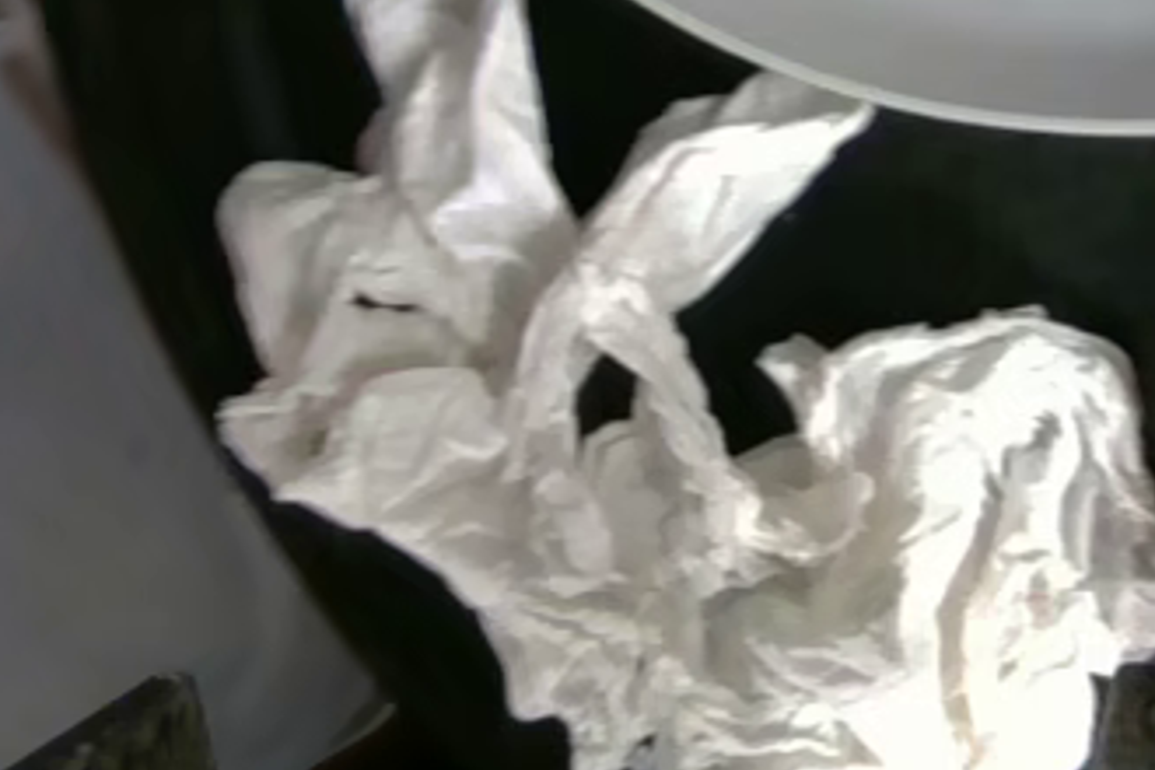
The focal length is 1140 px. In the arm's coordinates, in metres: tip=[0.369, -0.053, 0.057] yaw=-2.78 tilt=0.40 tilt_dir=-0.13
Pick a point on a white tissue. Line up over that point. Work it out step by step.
White tissue: at (813, 621)
Going straight down, the gripper lands at: (767, 555)
Gap right in the picture: about 0.005 m
Gap up in the picture: about -0.007 m
Picture right, in the arm's axes = (cos(yaw), sin(yaw)) = (cos(-2.78), sin(-2.78)) = (-0.935, -0.354)
Picture up, in the arm's axes = (-sin(yaw), cos(yaw)) = (0.354, -0.935)
Move = gap right * picture right + gap up * picture up = 0.005 * (-0.935, -0.354) + (-0.007) * (0.354, -0.935) = (-0.007, 0.005) m
New position = tip + move = (0.369, -0.053) + (-0.007, 0.005) = (0.362, -0.048) m
Distance to move = sqrt((-0.007)^2 + 0.005^2) = 0.009 m
Lined up already (within 0.02 m)? 0.009 < 0.02, so yes
